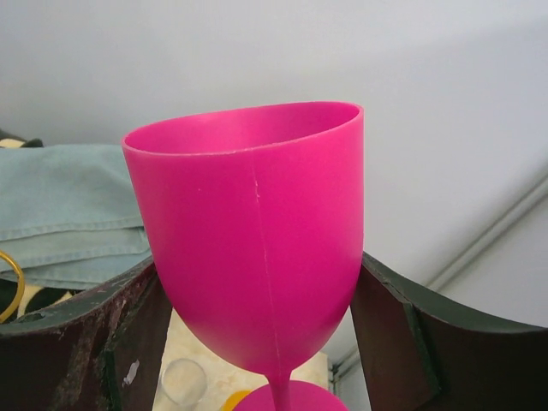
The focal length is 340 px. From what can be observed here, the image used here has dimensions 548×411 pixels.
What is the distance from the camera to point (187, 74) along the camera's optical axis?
544 mm

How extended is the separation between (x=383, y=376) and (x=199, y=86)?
1.806 ft

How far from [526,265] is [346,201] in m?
0.589

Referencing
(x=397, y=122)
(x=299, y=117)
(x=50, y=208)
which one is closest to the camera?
(x=299, y=117)

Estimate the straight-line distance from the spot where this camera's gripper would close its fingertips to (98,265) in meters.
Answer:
0.393

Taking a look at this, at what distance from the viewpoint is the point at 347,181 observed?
0.087m

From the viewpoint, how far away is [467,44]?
18.87 inches

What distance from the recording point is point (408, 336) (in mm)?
64

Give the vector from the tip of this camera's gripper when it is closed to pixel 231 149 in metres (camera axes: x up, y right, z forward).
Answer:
(0.047, -0.016, 0.004)

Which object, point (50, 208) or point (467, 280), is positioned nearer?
point (50, 208)

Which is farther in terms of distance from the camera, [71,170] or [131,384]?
[71,170]

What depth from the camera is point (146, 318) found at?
0.080 metres

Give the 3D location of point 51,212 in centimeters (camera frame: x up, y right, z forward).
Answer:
(-0.6, -30.2, 45.2)

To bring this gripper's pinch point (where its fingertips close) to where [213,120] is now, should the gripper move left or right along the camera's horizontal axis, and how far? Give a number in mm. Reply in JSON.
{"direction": "left", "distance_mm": 23}

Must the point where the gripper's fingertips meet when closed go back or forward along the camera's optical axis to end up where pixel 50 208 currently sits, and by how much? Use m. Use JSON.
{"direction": "forward", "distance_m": 0.304}

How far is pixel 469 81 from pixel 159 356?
575 millimetres

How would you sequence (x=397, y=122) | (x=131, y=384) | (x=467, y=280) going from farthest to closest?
1. (x=467, y=280)
2. (x=397, y=122)
3. (x=131, y=384)

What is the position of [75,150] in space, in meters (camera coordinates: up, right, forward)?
(0.087, -0.296, 0.497)

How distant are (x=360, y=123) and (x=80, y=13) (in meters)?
0.607

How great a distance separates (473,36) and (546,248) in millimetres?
338

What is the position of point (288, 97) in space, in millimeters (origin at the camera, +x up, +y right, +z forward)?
(180, 24, 543)

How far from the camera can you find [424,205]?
1.999 feet

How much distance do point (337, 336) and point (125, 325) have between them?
0.776 m

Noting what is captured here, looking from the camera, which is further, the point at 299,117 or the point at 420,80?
the point at 420,80

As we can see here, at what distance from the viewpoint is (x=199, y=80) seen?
545 millimetres

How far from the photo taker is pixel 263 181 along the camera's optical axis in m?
0.073

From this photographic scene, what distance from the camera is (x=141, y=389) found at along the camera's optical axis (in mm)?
77
